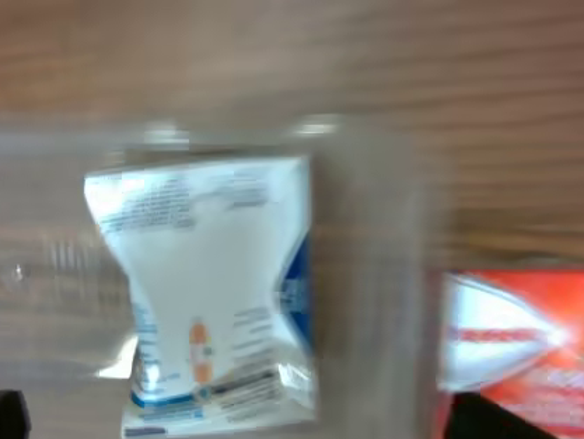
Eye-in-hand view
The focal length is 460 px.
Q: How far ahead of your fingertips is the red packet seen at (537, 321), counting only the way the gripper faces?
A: 8.3 cm.
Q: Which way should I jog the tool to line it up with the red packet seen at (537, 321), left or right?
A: Right.
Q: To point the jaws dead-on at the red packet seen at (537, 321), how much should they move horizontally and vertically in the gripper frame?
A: 12.3 cm to the right, 3.0 cm down.
